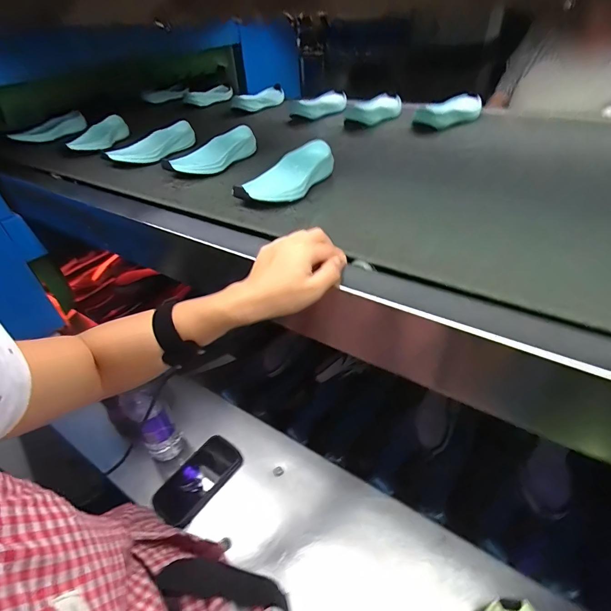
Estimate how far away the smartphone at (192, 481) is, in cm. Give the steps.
Opposite edges: (231, 443), (162, 519)
Actual size across the line of sight: about 18.3 cm
Size in the image = sqrt((231 - 162)^2 + (519 - 443)^2) = 103 px
Focal length: about 360 px
Distance from the camera = focal length * actual size / size in the image = 360 * 18.3 / 103 = 64.0 cm
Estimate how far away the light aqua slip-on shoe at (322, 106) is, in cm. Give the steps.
Opposite edges: (290, 114), (346, 99)
Actual size across the line of sight: about 15.3 cm
Size in the image = sqrt((346 - 290)^2 + (114 - 99)^2) = 58 px
Distance from the camera = focal length * actual size / size in the image = 360 * 15.3 / 58 = 95.0 cm
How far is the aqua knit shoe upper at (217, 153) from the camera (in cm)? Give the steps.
Opposite edges: (174, 171), (252, 131)
Actual size across the line of sight: about 16.3 cm
Size in the image = sqrt((252 - 174)^2 + (171 - 131)^2) = 88 px
Distance from the camera = focal length * actual size / size in the image = 360 * 16.3 / 88 = 66.7 cm
